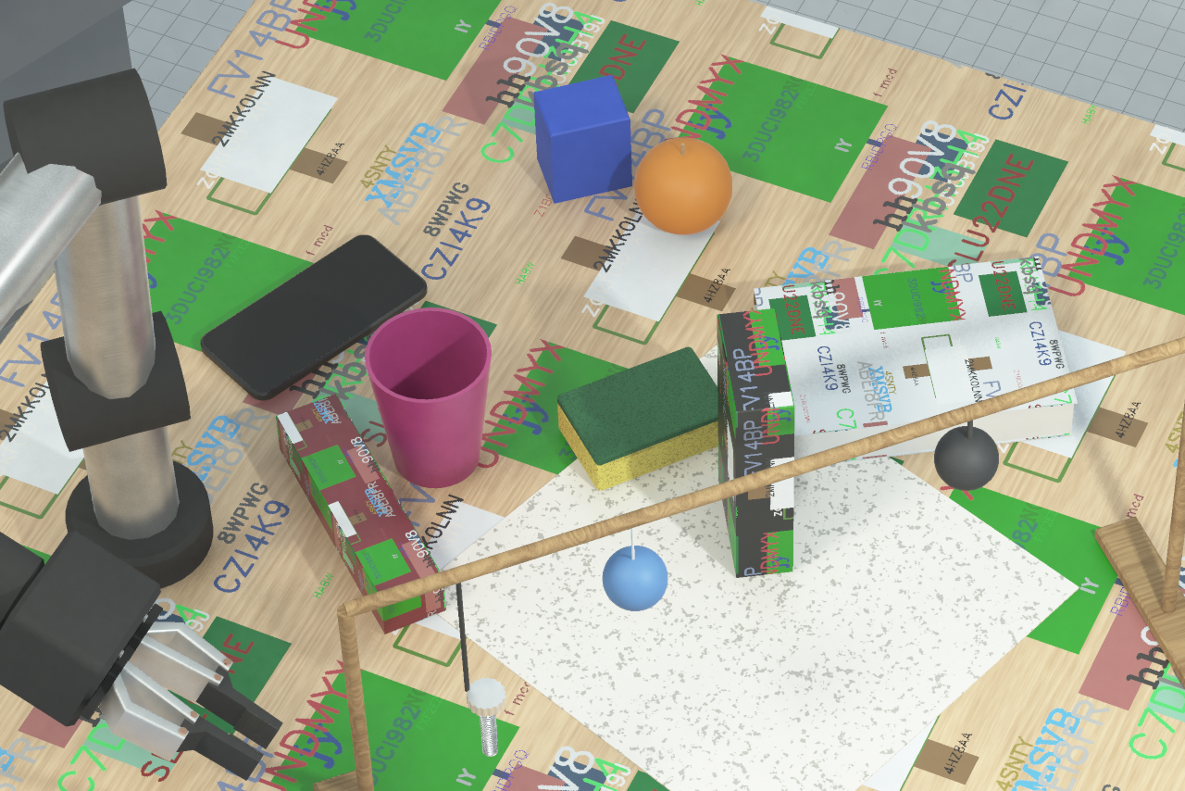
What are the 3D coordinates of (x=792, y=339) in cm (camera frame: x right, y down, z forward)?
(13.8, -3.9, 297.3)

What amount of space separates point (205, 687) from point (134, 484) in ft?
1.24

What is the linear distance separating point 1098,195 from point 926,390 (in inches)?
10.02

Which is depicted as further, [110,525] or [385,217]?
[385,217]

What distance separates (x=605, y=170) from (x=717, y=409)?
0.947 feet

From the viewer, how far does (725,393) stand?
9.216ft

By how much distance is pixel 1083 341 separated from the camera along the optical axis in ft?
9.88

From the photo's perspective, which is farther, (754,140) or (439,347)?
(754,140)

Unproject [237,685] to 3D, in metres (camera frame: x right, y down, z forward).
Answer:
(-0.233, 0.191, 2.835)

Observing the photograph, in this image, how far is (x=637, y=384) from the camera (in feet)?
9.68

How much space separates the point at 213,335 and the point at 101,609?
0.60 m

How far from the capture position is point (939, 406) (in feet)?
9.61

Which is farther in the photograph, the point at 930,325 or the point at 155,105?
the point at 155,105

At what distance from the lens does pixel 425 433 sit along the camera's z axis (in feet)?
9.47

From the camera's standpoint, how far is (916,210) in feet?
10.16

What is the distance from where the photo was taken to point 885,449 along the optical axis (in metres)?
2.94

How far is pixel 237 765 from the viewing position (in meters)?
2.46
